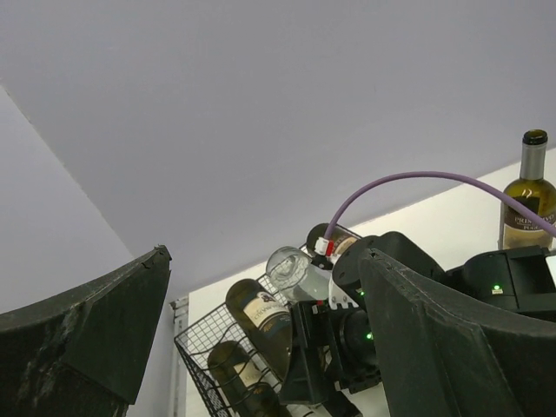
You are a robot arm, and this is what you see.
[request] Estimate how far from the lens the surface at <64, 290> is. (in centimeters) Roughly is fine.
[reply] About 53 centimeters.
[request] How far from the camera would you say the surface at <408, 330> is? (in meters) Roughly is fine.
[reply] I'd say 0.10 meters.
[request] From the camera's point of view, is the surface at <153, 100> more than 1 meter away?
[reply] No.
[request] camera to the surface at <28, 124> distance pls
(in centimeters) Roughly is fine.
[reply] About 63 centimeters.
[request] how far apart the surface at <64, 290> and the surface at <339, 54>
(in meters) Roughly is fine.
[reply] My estimate is 0.66 meters.
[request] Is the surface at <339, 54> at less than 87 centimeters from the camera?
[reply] Yes.
